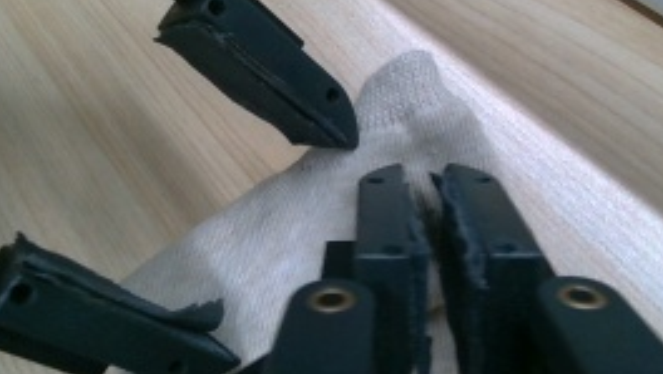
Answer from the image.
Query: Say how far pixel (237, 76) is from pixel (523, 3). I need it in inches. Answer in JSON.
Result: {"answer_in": 3.7}
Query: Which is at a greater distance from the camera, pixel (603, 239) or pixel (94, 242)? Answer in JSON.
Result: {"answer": "pixel (94, 242)"}
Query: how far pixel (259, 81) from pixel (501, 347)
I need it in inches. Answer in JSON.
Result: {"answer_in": 2.6}
